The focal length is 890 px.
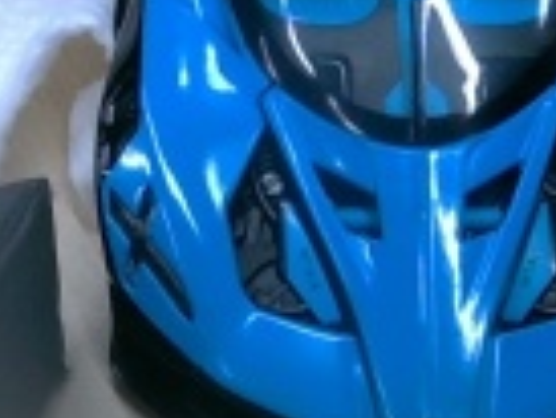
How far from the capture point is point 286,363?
0.286 feet

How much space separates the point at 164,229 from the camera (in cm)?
8.9

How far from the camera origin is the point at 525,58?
3.75 inches

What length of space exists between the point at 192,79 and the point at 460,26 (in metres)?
0.03

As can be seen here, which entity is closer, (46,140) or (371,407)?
(371,407)

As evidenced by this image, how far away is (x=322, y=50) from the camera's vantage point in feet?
0.32

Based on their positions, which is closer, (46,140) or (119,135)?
(119,135)

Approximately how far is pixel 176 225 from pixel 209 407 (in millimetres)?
19

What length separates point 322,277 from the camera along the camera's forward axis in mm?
89

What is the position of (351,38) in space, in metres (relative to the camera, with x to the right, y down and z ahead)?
(0.008, -0.019, 0.097)

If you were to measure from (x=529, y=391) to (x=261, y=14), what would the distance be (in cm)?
4.9

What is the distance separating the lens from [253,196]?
0.299ft

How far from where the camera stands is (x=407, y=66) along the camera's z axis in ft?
0.31

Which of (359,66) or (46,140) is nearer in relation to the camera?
(359,66)

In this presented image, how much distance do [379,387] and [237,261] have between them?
19 millimetres

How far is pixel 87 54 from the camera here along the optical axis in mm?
126

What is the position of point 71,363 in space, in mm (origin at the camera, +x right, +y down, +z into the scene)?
(-24, 18, 105)

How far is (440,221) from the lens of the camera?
89mm

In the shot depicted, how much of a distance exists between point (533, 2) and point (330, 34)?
23 millimetres

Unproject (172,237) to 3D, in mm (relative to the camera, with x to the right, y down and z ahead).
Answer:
(-10, 3, 89)

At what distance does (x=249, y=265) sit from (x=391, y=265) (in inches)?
0.57
